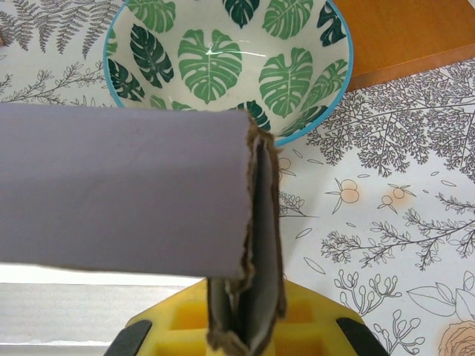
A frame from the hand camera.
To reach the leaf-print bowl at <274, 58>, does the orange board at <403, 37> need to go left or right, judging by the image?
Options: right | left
left
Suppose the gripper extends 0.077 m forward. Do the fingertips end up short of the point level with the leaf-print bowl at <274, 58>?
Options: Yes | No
Yes
